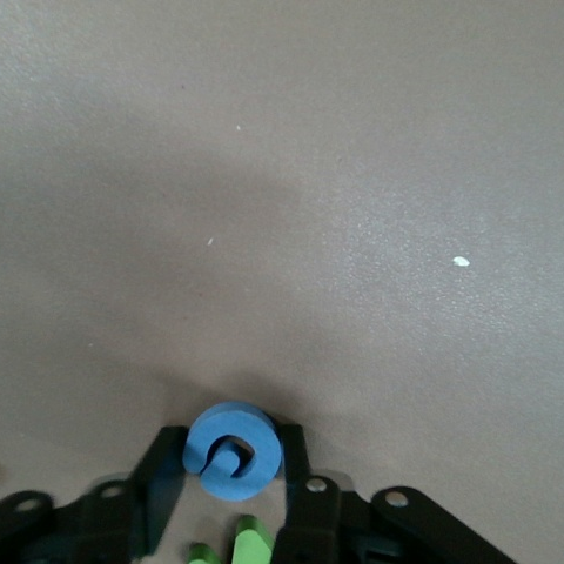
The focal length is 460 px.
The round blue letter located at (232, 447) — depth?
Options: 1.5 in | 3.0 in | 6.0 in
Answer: 6.0 in
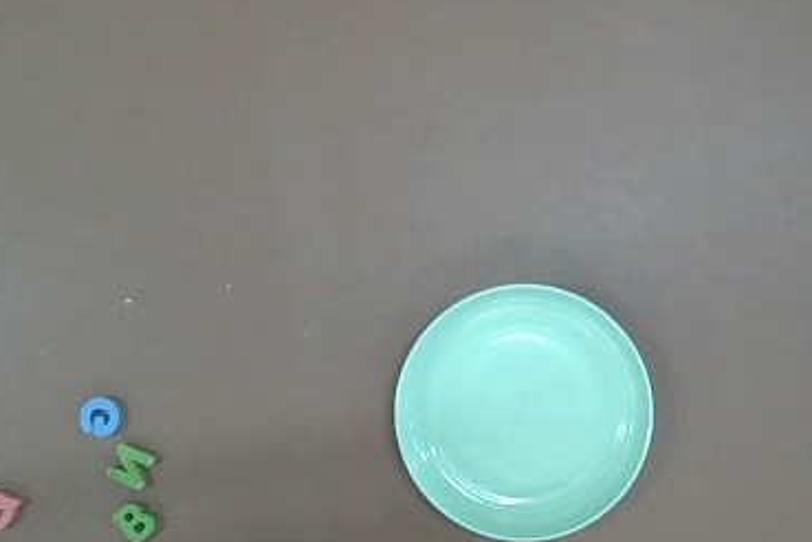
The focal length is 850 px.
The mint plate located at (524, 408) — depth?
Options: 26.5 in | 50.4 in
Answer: 26.5 in
